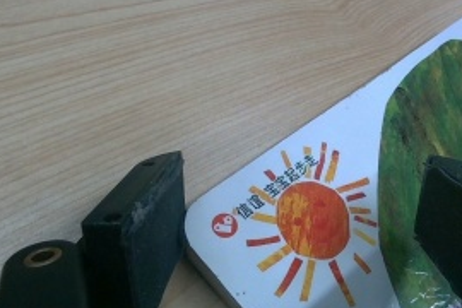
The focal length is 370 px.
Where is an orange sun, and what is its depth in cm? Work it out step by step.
Pixel: (312, 218)
Edges: (253, 219), (375, 227)
Size in pixels = √((375 − 253)² + (227 − 219)²) = 122 px
Actual size ≈ 3.5 cm
Distance from the camera = focal length × actual size ÷ size in pixels = 370 × 3.5 ÷ 122 = 10.6 cm
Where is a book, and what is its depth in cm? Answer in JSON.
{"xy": [305, 250], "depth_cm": 9.9}
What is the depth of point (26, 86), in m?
0.117
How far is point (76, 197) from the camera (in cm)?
10.2
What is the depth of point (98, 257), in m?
0.064
